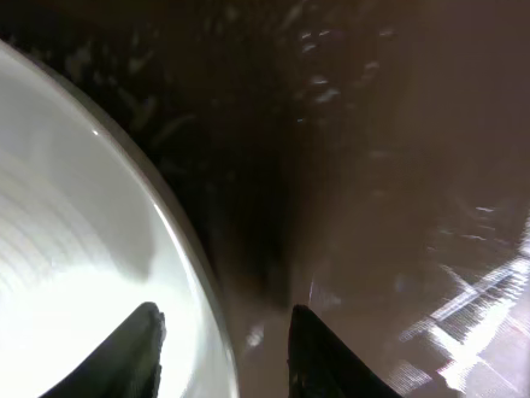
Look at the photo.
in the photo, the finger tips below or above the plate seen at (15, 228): below
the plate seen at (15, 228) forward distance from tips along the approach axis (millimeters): 28
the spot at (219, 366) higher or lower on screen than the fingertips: lower
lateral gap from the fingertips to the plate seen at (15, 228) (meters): left by 0.06
